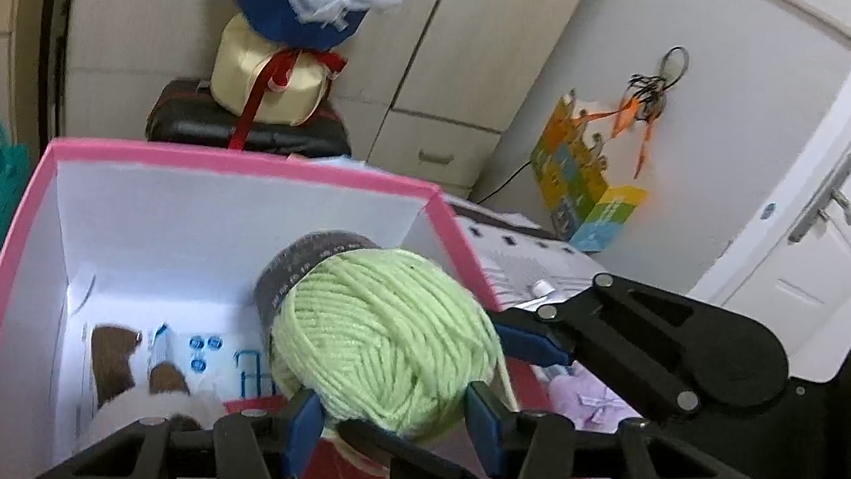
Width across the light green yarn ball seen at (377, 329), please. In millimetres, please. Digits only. 67
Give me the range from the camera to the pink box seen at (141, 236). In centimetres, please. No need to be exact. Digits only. 22
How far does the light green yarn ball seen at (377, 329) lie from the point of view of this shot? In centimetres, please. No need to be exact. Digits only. 15
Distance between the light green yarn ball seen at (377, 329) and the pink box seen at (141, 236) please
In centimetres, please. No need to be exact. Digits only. 15
